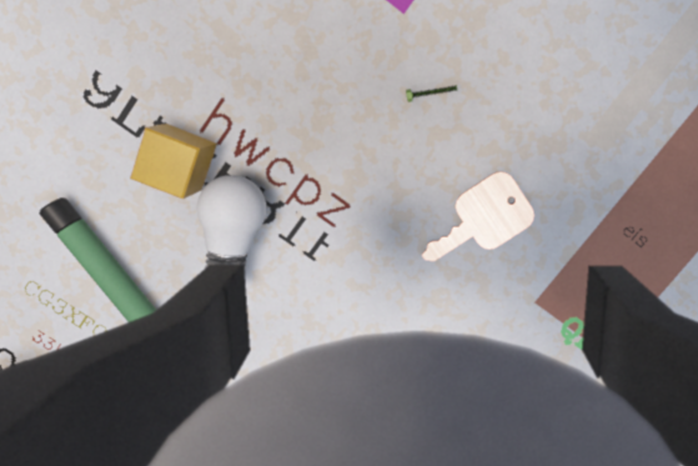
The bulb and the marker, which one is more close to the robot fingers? The bulb
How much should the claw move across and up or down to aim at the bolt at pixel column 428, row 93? 0.5 centimeters right and 4.7 centimeters up
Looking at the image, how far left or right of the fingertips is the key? 3.0 centimeters right
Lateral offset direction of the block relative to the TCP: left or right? Left
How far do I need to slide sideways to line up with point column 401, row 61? 0.7 centimeters left
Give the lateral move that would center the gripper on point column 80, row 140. 14.4 centimeters left
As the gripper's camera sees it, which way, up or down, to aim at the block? Up
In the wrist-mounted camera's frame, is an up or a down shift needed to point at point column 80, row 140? Up
